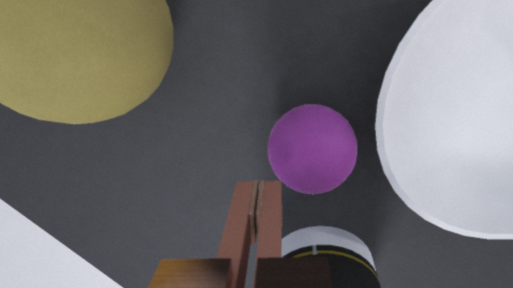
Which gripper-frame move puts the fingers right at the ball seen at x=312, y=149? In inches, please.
Right 0.8 inches / up 0.5 inches / forward 0.4 inches
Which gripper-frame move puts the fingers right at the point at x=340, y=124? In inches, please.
Right 1.3 inches / up 0.8 inches / forward 0.8 inches
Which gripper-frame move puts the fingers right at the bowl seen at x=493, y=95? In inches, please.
Right 4.2 inches / up 1.0 inches / forward 1.6 inches
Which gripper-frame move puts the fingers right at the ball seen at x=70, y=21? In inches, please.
Left 1.9 inches / up 2.4 inches / back 0.4 inches
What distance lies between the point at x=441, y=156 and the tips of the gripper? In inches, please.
3.8 inches
